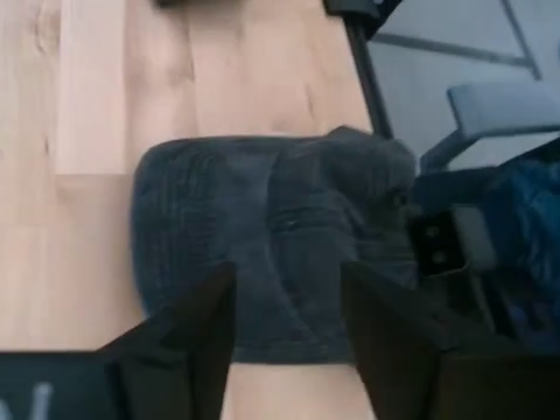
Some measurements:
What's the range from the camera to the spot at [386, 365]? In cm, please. 7.8 centimeters
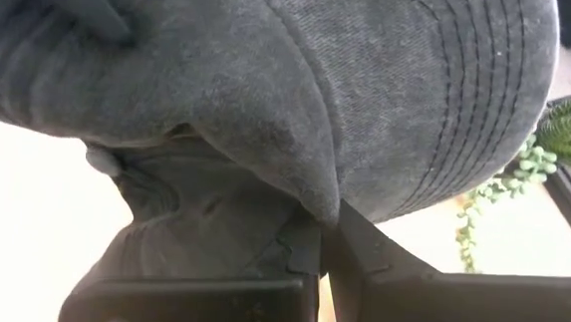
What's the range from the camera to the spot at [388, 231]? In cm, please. 28.2 centimeters
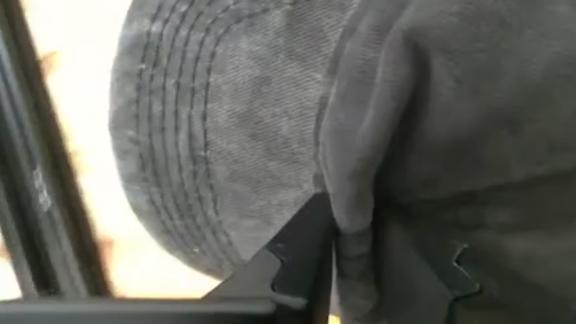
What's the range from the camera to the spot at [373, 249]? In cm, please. 9.8 centimeters
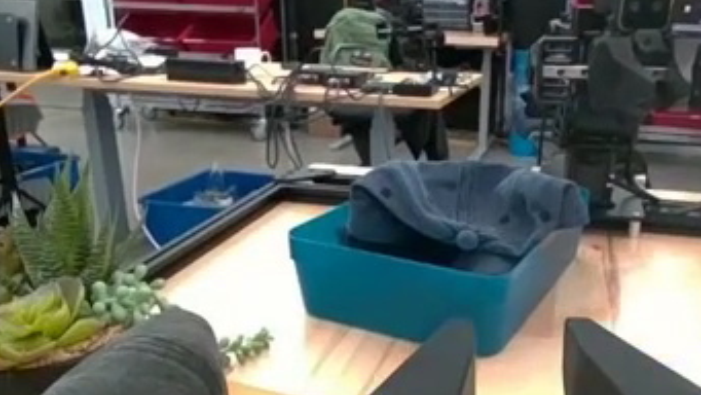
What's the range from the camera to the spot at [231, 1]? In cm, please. 504.3 centimeters
